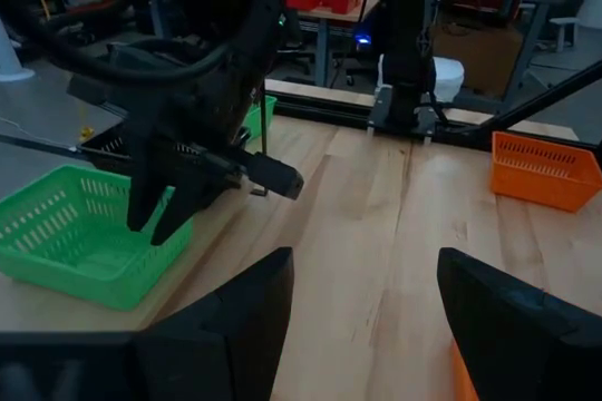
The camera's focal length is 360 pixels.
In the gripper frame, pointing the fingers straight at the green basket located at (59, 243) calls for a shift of 27.9 cm to the left and 9.8 cm down.
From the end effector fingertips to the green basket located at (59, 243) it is 36.4 cm.
